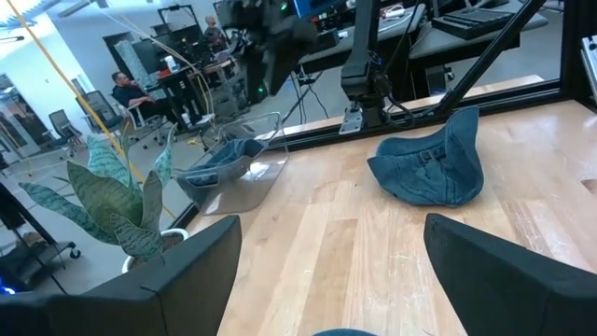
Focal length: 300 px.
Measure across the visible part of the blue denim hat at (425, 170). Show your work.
Actual size ≈ 13.7 cm
Edge pixels: (383, 188), (475, 151)
Size in pixels = sqrt((475 - 383)^2 + (188 - 151)^2) = 99 px
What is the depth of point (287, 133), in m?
0.866
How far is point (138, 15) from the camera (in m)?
4.664
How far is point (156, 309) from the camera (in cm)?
5.7
